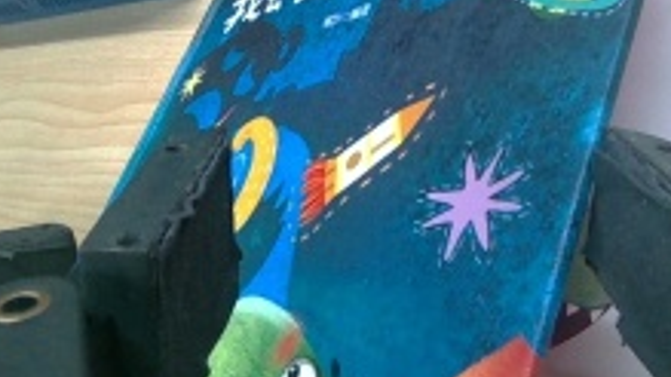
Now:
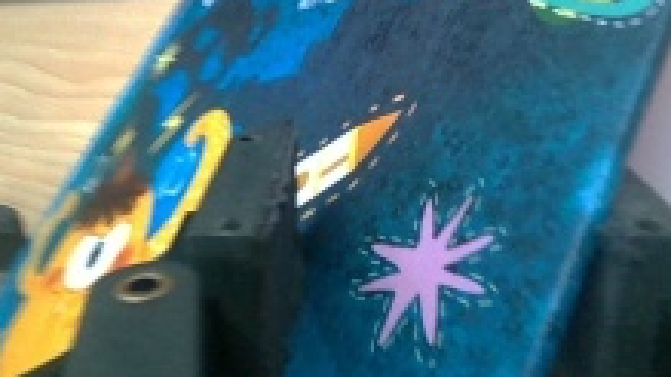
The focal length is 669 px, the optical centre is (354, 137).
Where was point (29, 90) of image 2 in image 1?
[45, 125]
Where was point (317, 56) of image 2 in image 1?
[342, 67]
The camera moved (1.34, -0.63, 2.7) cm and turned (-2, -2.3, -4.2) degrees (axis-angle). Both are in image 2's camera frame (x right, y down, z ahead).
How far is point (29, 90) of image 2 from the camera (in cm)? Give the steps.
In image 1: (45, 125)
Lens distortion: small
Without the rotation = (45, 125) rotated by (2, 2.3, 4.2) degrees = (79, 81)
Shift in x = 79 - 29 = 50 px
Pixels from centre = 79 - 354 = -275 px
Depth = (focal length * move right - pixels from centre * move ahead) / shift = (669 * 1.34 - (-275) * 2.7) / 50 = (896.46 - (-742.5)) / 50 = 1638.96 / 50 = 32.8 cm
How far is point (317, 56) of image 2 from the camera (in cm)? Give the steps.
In image 1: (342, 67)
Lens distortion: small
Without the rotation = (342, 67) rotated by (2, 2.3, 4.2) degrees = (375, 44)
Shift in x = 375 - 317 = 58 px
Pixels from centre = 375 - 354 = 21 px
Depth = (focal length * move right - pixels from centre * move ahead) / shift = (669 * 1.34 - 21 * 2.7) / 58 = (896.46 - 56.7) / 58 = 839.76 / 58 = 14.5 cm
